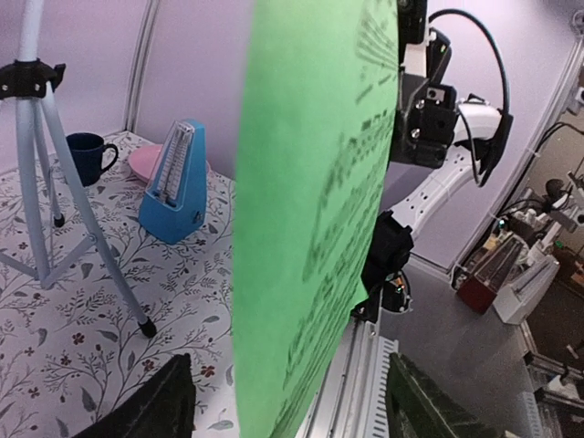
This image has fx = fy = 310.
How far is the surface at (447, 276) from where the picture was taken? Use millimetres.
730
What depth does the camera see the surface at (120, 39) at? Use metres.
0.655
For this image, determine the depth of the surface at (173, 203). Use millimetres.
495
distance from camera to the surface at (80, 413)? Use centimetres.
23.2
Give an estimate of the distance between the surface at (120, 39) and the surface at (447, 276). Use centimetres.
106.7
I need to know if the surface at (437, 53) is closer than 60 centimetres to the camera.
yes
